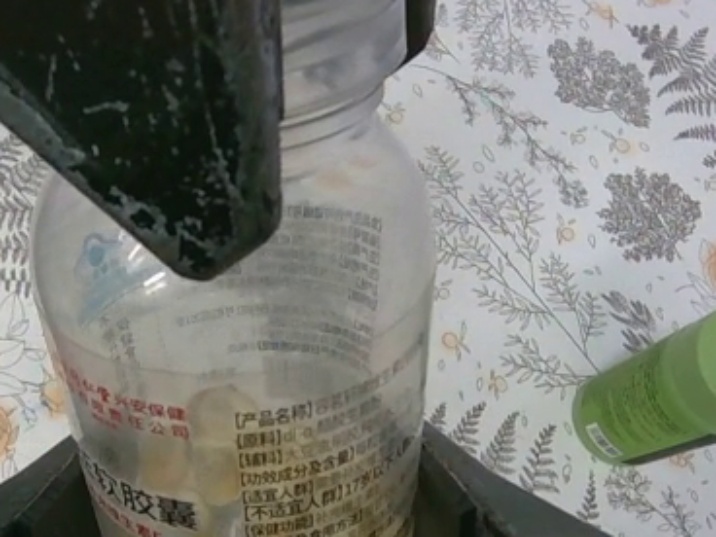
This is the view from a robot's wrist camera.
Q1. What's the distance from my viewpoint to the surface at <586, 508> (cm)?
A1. 38.6

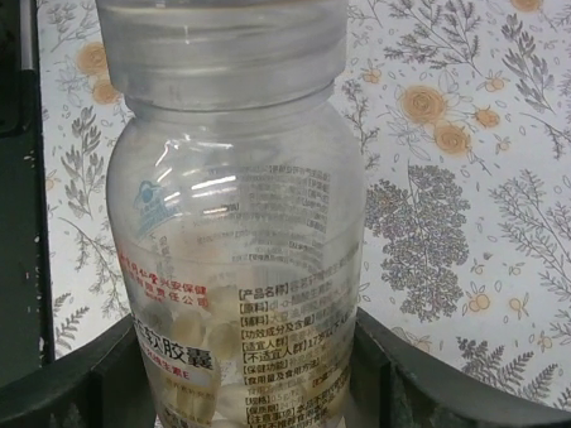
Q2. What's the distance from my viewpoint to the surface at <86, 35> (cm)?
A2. 48.0

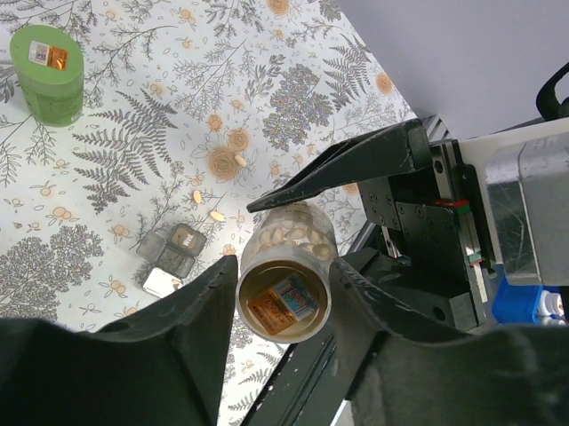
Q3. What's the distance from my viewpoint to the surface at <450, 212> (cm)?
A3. 15.5

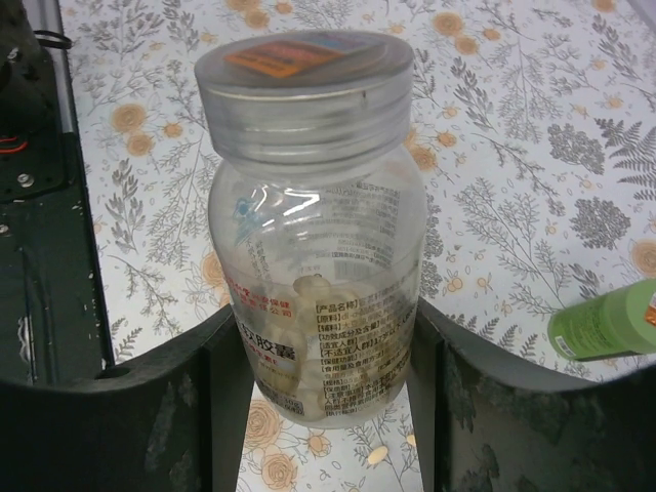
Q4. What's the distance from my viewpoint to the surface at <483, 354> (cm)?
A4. 8.7

